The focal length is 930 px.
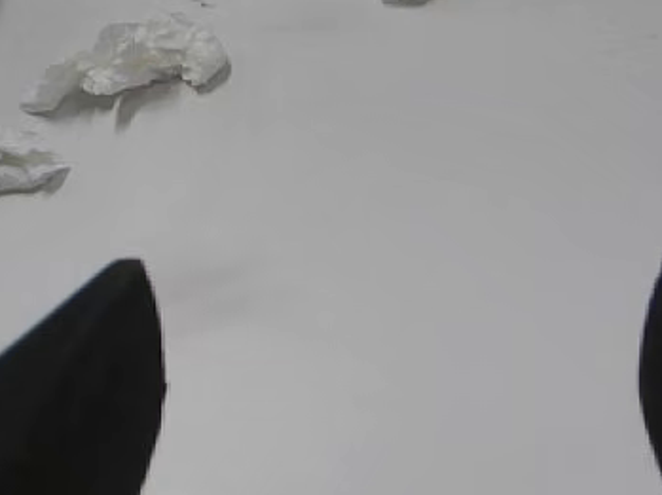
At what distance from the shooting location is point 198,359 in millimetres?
335

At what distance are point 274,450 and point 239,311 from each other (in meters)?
0.052

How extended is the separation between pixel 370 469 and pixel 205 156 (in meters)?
0.144

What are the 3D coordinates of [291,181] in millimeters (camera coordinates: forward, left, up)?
(372, 16, 26)

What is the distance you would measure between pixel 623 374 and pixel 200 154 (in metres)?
0.184

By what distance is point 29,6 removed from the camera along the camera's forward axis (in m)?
0.438

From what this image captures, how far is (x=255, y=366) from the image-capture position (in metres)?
0.331

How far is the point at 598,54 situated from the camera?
1.306 feet

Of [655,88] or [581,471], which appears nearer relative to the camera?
[581,471]

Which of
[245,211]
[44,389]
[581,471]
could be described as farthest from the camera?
[245,211]

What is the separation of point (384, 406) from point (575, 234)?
98 millimetres

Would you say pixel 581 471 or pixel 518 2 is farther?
pixel 518 2

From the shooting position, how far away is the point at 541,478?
301mm

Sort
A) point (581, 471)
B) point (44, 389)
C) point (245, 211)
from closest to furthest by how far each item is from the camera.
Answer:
point (44, 389)
point (581, 471)
point (245, 211)

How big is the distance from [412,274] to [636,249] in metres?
0.084

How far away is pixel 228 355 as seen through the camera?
0.334 meters

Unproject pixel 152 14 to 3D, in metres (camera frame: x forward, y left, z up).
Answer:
(0.429, 0.082, 0.107)

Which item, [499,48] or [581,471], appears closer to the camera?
[581,471]

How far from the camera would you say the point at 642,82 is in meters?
0.387

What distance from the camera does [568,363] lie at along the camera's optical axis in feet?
1.052

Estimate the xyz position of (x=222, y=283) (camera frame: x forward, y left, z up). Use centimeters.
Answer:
(35.0, 3.9, -1.3)

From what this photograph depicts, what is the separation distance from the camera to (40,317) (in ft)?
1.148

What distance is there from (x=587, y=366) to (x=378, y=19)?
7.36 inches
